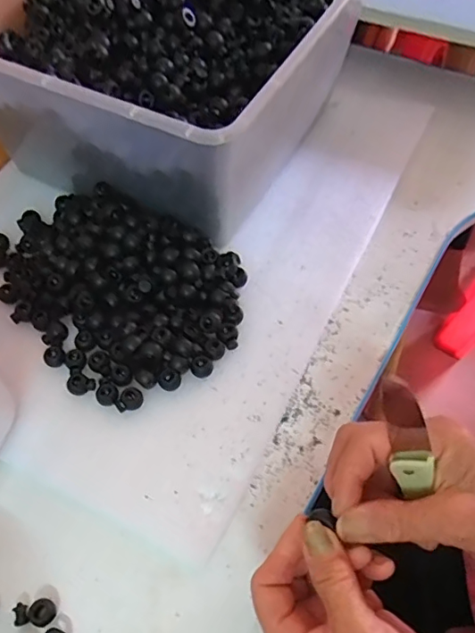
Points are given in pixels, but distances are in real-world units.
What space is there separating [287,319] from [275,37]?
250 millimetres

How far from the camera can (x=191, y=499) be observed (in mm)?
353

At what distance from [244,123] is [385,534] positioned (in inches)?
10.67

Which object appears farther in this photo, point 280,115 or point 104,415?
point 280,115

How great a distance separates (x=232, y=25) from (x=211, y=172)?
17.8 centimetres

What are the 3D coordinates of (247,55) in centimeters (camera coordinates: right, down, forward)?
(0.7, -21.7, 48.4)

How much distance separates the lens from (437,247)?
1.639 ft

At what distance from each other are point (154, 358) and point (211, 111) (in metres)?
0.214

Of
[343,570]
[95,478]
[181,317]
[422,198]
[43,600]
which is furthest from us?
[422,198]

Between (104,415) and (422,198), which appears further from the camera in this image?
(422,198)

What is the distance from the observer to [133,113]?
36.6 centimetres

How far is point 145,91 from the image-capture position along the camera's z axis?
46.9 cm

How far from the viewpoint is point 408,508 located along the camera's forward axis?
0.264 metres

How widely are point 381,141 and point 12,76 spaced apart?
13.97 inches

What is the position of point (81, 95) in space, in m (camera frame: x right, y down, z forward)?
(-0.110, -0.151, 0.381)

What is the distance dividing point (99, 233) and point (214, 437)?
7.89 inches

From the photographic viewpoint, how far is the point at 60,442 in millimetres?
373

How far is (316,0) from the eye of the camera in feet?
1.640

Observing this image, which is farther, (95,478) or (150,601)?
(95,478)

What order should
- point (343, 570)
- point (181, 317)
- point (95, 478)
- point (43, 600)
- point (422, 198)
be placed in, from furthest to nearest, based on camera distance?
1. point (422, 198)
2. point (181, 317)
3. point (95, 478)
4. point (43, 600)
5. point (343, 570)

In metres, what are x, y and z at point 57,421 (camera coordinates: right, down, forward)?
(-0.140, 0.083, 0.382)

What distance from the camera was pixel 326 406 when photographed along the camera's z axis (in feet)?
1.327

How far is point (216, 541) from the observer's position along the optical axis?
1.115 ft
